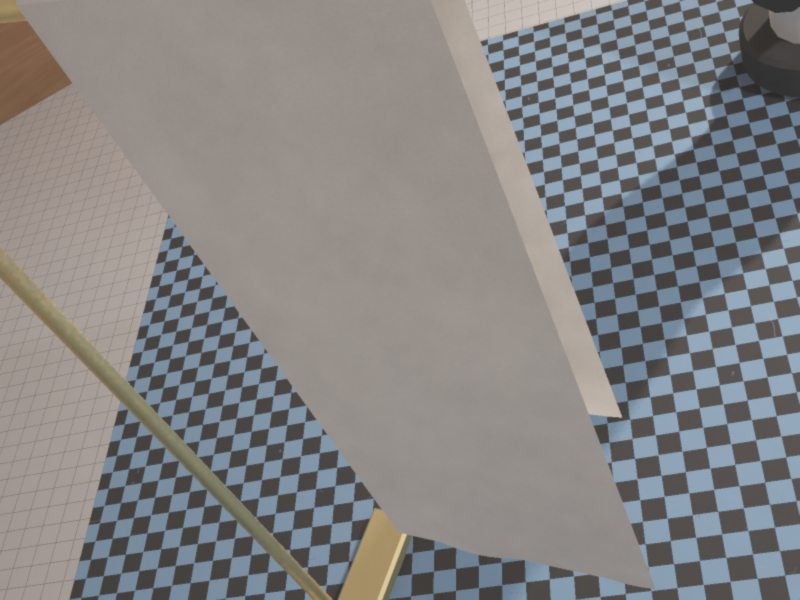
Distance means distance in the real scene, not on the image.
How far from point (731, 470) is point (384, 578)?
0.733 ft

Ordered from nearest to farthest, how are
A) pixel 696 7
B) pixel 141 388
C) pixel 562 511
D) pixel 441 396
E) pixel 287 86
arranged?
pixel 287 86
pixel 441 396
pixel 562 511
pixel 141 388
pixel 696 7

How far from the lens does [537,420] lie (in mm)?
329

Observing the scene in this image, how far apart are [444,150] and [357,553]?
0.474 metres

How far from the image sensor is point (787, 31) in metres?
0.793

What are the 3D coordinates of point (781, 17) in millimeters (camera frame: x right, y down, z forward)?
(288, -213, 788)

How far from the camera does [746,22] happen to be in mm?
830

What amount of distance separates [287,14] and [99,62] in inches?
2.51

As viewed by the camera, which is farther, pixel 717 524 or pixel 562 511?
pixel 717 524

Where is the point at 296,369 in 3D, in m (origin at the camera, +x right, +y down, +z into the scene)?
(-0.036, 0.024, 0.364)

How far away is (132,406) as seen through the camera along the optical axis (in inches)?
18.23

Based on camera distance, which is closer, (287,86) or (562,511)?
(287,86)

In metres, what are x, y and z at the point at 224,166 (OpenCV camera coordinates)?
(-0.047, -0.036, 0.282)

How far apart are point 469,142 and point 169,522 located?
587mm

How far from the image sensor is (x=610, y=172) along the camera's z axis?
2.716 ft

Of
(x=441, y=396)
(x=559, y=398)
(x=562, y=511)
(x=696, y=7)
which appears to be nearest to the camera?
(x=559, y=398)

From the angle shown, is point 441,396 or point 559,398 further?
point 441,396

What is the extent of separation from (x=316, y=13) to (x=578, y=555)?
0.252 metres

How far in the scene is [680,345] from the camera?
2.303 feet

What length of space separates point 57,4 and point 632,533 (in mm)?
253

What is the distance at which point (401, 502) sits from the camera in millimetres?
425

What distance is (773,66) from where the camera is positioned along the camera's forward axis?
793 millimetres

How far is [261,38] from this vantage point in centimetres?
23.8
